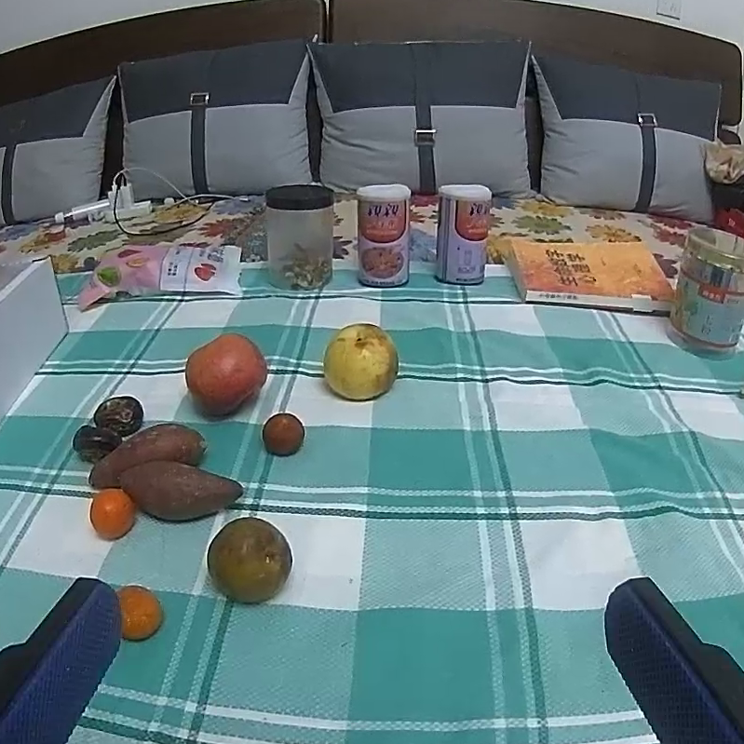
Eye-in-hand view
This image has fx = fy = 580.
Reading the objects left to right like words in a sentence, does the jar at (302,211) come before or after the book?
before

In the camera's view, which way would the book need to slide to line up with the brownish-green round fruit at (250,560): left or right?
left

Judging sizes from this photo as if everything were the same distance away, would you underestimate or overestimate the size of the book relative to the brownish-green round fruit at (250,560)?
underestimate

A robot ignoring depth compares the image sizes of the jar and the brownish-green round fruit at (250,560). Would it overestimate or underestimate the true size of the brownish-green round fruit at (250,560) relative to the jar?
overestimate

